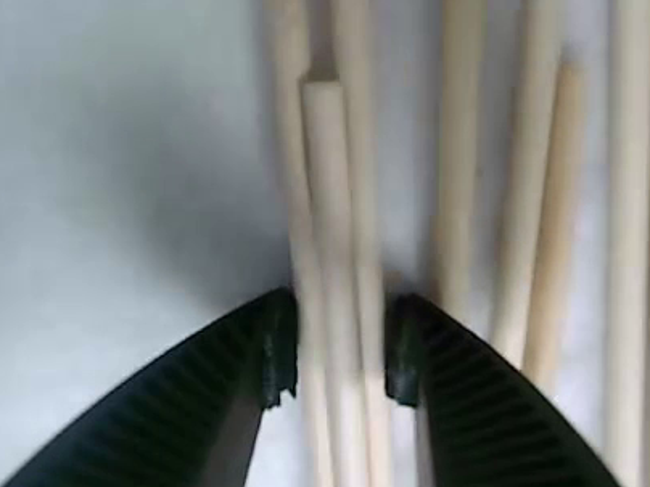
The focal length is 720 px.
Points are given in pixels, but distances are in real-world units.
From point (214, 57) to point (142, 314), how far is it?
5.2 centimetres

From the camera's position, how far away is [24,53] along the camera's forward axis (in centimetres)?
12.3

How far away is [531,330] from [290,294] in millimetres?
49

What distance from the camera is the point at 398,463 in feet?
0.491

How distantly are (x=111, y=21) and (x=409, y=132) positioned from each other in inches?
2.21

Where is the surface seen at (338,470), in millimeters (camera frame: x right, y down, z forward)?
(3, 45, 148)

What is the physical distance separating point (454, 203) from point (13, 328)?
8.8cm

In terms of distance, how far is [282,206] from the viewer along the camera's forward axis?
0.449 ft

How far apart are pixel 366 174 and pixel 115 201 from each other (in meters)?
0.047

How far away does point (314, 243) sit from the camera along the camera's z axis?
0.445 ft

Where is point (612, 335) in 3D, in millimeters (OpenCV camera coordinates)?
(58, 18, 148)

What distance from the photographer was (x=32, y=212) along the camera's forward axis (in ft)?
0.438

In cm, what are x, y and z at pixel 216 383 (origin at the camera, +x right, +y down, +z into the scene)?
(-1.6, 2.0, 10.6)

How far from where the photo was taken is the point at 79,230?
13.5cm

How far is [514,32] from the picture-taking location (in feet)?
0.420

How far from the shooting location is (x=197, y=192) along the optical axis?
0.441 ft

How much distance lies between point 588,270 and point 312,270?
0.055m

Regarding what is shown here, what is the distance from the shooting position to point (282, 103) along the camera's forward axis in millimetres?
127
